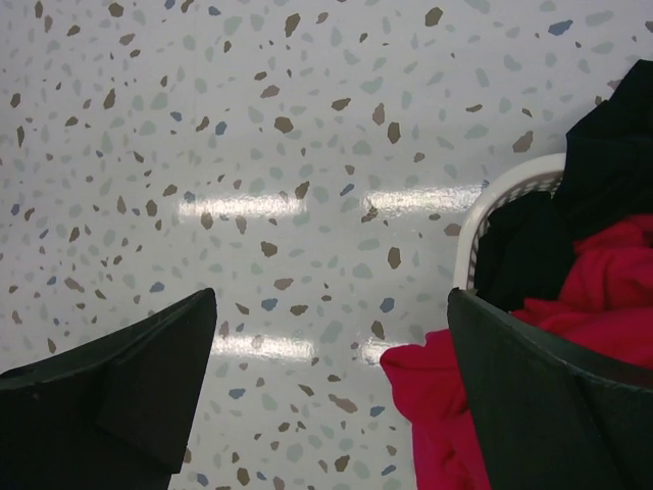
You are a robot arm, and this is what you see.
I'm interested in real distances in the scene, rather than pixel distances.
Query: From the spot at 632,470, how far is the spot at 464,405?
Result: around 20.9 cm
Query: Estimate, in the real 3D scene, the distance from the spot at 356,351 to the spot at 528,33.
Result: around 33.1 cm
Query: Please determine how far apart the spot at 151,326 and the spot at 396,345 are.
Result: around 30.7 cm
